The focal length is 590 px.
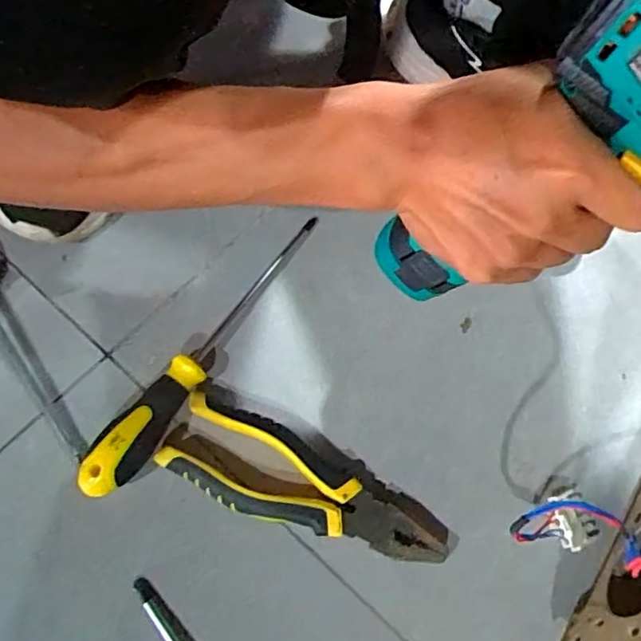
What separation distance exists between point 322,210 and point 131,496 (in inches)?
9.94

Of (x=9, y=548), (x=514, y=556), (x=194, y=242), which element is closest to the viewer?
(x=9, y=548)

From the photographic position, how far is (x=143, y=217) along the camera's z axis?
45.3 centimetres

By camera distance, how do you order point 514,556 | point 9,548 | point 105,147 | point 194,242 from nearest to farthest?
point 105,147 < point 9,548 < point 514,556 < point 194,242

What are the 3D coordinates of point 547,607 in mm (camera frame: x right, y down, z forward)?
(145, 184, 377)

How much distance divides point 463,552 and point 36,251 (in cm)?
37.0

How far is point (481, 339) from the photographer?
44.5 centimetres

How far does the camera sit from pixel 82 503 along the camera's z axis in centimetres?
36.7

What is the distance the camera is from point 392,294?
447mm

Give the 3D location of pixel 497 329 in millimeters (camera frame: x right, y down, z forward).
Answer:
(134, 7, 448)

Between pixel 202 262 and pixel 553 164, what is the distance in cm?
28.5

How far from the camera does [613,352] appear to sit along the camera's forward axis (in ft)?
1.47

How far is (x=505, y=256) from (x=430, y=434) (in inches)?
7.60

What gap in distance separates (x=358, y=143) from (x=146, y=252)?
0.24 m

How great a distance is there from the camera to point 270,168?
0.26m

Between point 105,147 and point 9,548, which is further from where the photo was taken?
point 9,548

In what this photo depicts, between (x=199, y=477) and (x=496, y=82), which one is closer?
(x=496, y=82)

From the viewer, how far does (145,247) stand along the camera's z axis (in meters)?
0.45

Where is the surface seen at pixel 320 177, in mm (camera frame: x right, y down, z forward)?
(0, -64, 262)

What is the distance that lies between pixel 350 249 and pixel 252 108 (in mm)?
211

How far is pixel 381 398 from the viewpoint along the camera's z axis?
41.7 centimetres

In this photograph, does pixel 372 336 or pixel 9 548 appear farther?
pixel 372 336

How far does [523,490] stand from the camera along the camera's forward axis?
15.92 inches
